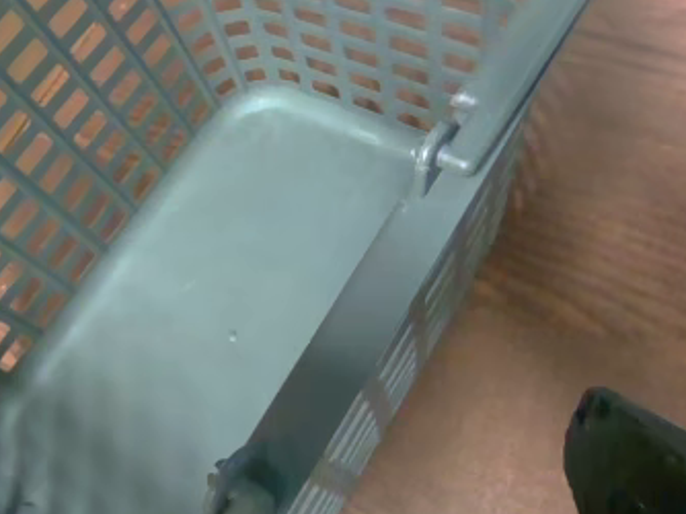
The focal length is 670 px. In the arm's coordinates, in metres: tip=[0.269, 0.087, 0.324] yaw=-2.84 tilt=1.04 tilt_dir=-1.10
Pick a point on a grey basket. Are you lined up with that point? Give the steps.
Grey basket: pixel (91, 206)
Where the gripper would land if lowered straight down: (323, 486)
Error right in the picture ≈ -0.193 m
Error up in the picture ≈ 0.216 m
Picture right, in the arm's axes = (cos(yaw), sin(yaw)) = (cos(-2.84), sin(-2.84)) = (-0.955, -0.297)
Picture up, in the arm's axes = (-sin(yaw), cos(yaw)) = (0.297, -0.955)
Move = error right × picture right + error up × picture up = -0.193 × (-0.955, -0.297) + 0.216 × (0.297, -0.955) = (0.248, -0.149) m
Target = tip + move = (0.269, 0.087) + (0.248, -0.149) = (0.517, -0.062) m
Distance to move = √(0.248² + (-0.149)²) = 0.289 m
Lined up (within 0.02 m)? 0.289 ≥ 0.02, so no
